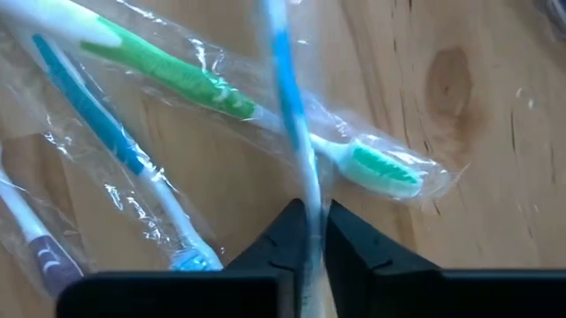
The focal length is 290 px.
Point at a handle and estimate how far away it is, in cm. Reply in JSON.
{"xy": [59, 269], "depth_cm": 11.0}
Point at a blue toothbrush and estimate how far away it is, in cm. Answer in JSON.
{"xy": [289, 94], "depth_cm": 9.9}
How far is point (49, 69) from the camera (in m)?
0.104
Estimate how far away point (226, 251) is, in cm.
10.5
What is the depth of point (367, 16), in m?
0.099
